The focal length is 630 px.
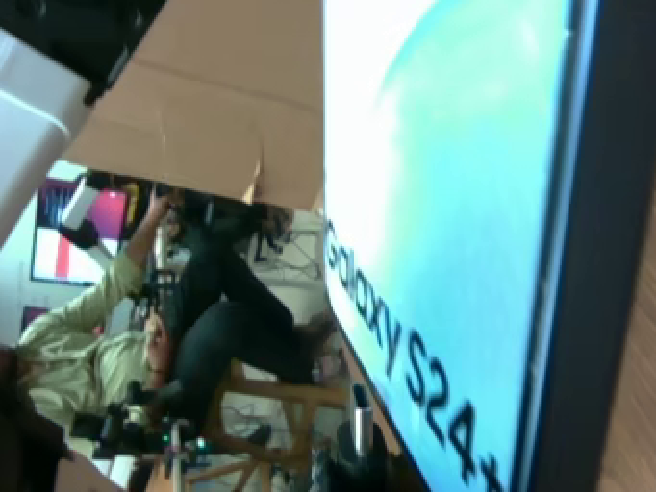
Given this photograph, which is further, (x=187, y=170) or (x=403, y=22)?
(x=187, y=170)

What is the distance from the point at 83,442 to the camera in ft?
6.118

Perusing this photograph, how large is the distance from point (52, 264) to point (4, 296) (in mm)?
285

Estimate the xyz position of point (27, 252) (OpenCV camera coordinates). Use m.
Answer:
(-1.530, 0.038, 3.338)

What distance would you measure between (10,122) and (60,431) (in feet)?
0.682

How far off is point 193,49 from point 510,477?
778 millimetres

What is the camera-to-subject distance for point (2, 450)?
30.4 cm

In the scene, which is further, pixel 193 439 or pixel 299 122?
pixel 193 439

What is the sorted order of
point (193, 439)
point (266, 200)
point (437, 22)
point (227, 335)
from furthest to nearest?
point (227, 335) → point (193, 439) → point (266, 200) → point (437, 22)

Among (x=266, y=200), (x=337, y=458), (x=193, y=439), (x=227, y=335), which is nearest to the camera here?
(x=337, y=458)

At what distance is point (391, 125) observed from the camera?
0.079 metres

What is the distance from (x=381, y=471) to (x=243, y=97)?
76.6cm

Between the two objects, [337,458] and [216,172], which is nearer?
[337,458]

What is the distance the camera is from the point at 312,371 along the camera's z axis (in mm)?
2460

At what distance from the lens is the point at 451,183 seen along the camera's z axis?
0.202 feet

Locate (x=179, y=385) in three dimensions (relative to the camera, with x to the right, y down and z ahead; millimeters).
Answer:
(-459, 438, 1987)

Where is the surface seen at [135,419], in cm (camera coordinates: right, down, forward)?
(-56.9, 52.0, 189.6)

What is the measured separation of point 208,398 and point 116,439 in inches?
11.83

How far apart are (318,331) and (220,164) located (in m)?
1.724

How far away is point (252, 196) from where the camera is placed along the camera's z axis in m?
0.895

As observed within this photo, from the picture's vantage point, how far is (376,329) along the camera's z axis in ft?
0.292

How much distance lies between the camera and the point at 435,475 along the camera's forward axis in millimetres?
68

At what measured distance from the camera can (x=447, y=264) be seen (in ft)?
0.208
